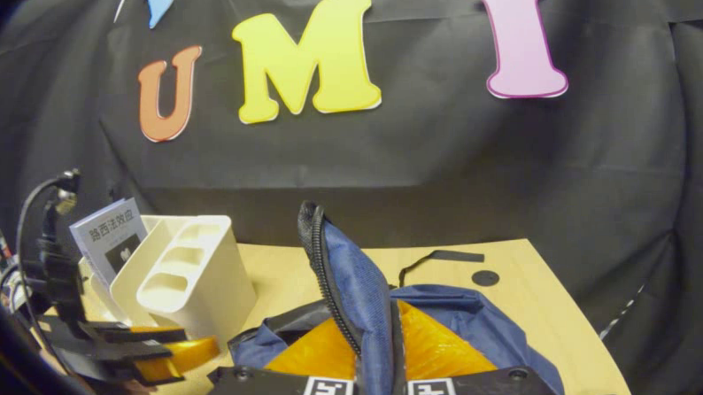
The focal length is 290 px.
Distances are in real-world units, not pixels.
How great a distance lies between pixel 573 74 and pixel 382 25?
396 millimetres

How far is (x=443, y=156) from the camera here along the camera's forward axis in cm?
53.6

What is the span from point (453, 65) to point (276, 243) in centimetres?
62.2

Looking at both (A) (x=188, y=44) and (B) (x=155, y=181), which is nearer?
(A) (x=188, y=44)

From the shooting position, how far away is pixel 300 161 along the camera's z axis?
0.630 meters

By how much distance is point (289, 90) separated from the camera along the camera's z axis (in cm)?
59.2

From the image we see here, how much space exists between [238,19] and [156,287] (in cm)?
69.8

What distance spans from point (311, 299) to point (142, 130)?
814 mm

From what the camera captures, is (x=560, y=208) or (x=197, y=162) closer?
(x=560, y=208)

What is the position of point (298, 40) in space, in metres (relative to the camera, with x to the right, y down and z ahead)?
(-0.124, -0.392, 0.551)

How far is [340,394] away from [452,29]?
607 millimetres

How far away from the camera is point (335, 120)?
0.582 metres

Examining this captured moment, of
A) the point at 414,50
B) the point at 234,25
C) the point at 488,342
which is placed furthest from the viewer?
the point at 234,25

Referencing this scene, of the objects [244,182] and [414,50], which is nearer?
[414,50]

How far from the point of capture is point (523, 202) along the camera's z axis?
542 mm

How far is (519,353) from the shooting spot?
25.4 centimetres

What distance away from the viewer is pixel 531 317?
36.0cm

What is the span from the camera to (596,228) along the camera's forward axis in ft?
1.583

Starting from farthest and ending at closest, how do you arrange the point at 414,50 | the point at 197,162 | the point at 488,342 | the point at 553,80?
the point at 197,162 > the point at 414,50 > the point at 553,80 > the point at 488,342

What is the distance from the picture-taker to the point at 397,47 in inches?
19.57

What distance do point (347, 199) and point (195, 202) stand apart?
1.538ft

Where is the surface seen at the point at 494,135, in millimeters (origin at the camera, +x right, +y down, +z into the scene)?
(269, -137, 493)

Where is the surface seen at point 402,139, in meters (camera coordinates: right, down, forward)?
(0.098, -0.129, 0.550)
